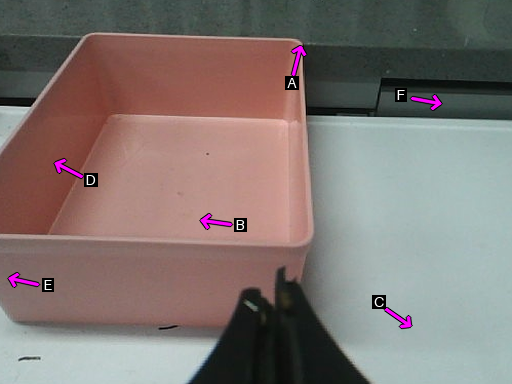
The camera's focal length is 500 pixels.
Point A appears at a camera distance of 53.8 cm.
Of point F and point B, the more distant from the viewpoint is point F.
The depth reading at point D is 47.4 cm.
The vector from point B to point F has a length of 33.7 cm.
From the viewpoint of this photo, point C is 39.0 cm away.
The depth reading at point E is 34.8 cm.
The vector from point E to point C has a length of 29.2 cm.
